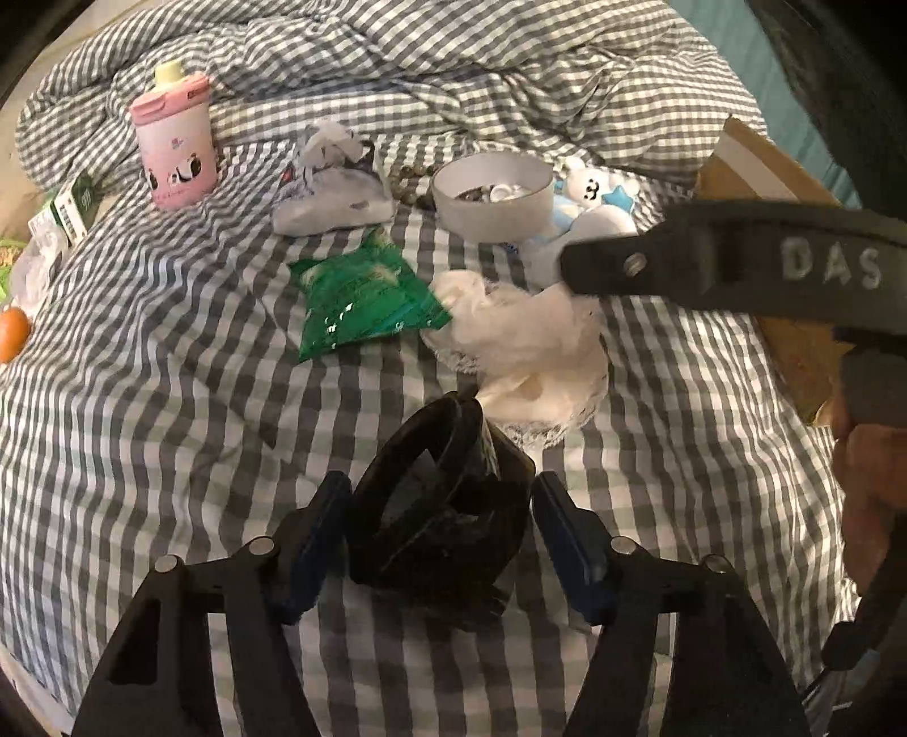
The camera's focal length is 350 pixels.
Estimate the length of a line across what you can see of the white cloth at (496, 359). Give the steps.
Actual size ≈ 7.8 cm
Endpoints: (434, 350), (607, 375)
Size in pixels = √((607 - 434)² + (375 - 350)²) = 175 px
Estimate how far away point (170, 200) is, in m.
0.23
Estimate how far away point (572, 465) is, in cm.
13.9
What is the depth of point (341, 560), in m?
0.10
